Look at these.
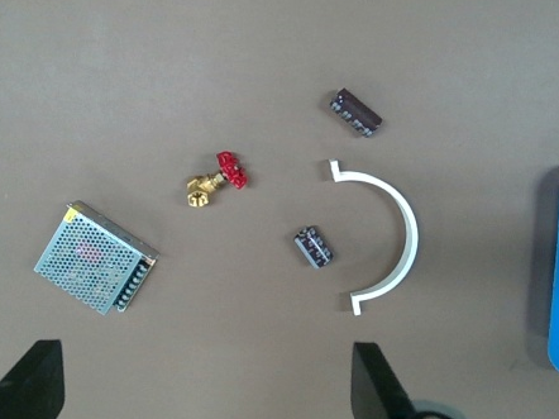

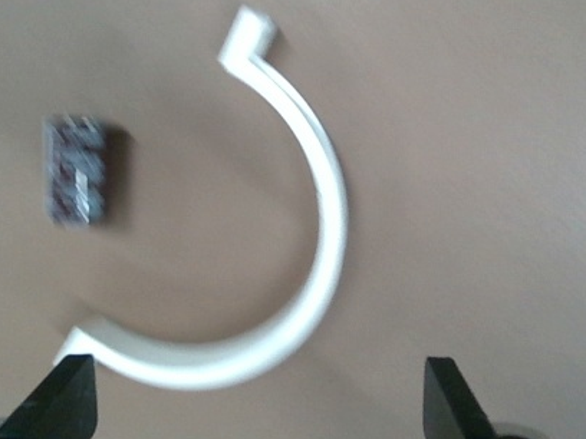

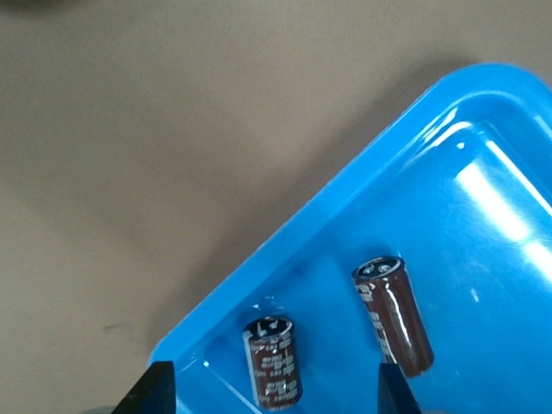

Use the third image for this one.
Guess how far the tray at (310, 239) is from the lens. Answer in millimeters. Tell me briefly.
I'd estimate 201 mm.
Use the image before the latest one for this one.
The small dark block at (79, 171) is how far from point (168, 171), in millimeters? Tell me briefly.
Approximately 41 mm.
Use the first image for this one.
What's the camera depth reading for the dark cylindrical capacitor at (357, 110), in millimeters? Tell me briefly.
Estimated at 590 mm.
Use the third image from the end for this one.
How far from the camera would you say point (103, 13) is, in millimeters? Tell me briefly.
586 mm or so.
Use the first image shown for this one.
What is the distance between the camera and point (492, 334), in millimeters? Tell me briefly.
Maybe 669 mm.
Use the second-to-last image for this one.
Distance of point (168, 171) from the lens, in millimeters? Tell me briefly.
I'd estimate 269 mm.
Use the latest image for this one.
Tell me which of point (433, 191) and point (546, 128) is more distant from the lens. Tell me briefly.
Farther: point (433, 191)
